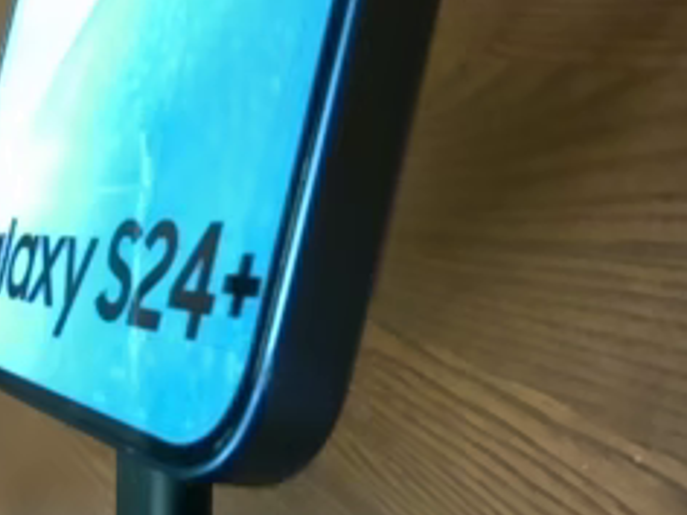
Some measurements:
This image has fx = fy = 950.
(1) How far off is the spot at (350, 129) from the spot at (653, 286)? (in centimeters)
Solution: About 28.5 centimeters.
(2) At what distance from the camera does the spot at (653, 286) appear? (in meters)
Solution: About 0.330 meters.
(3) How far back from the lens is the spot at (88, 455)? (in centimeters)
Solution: About 62.2 centimeters.
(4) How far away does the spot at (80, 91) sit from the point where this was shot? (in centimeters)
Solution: About 9.3 centimeters.
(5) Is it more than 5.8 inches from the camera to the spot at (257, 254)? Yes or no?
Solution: No.
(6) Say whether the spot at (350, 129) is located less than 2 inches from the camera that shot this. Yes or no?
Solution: No.
